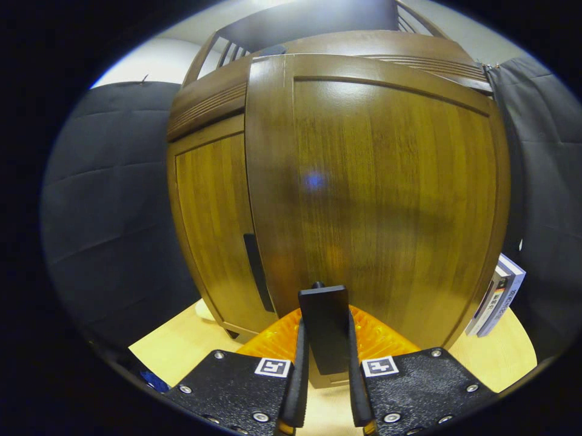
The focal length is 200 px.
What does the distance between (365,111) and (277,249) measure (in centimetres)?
12.7

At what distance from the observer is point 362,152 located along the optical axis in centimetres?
11.0

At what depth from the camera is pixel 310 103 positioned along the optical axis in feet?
0.367

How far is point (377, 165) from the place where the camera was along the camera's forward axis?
110 mm

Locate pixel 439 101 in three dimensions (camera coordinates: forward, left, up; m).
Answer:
(0.080, -0.096, 0.095)

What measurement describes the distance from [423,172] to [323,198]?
0.231 feet

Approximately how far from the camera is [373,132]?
4.12 inches

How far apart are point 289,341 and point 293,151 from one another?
0.440 ft

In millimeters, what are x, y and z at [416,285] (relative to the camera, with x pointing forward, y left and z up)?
(122, -97, -62)

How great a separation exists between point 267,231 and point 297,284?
0.053 meters

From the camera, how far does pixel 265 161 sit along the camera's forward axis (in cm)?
13.1

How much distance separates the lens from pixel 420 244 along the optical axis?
0.114 meters

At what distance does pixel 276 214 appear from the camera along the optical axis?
0.451ft

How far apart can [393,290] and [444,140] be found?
0.134 meters

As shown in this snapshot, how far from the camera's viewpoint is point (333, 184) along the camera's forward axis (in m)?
0.122

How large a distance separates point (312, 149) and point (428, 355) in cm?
14.7

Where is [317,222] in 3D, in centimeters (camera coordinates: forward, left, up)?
(13.1, -1.8, -0.4)

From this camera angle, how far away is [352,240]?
0.418 ft

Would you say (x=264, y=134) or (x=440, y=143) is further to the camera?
(x=264, y=134)
